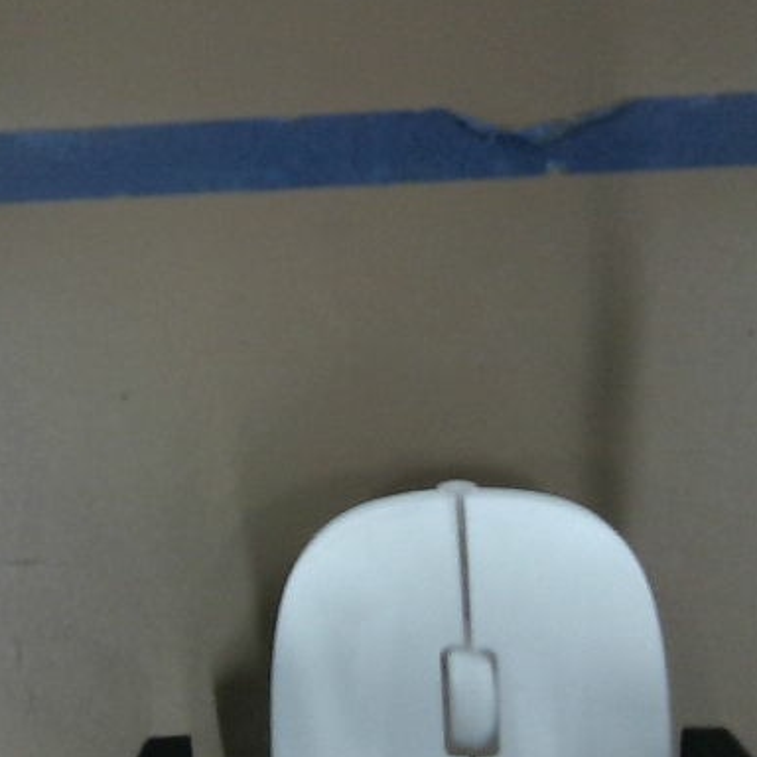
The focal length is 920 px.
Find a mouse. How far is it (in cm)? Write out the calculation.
Location: (472, 726)
Edge pixels: (271, 692), (667, 692)
Size in pixels = 667 − 271 = 396 px
True size ≈ 5.7 cm
Depth = focal length × true size / size in pixels = 920 × 5.7 / 396 = 13.2 cm
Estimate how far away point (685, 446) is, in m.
0.140
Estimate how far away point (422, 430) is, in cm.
14.1
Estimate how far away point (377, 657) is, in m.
0.131
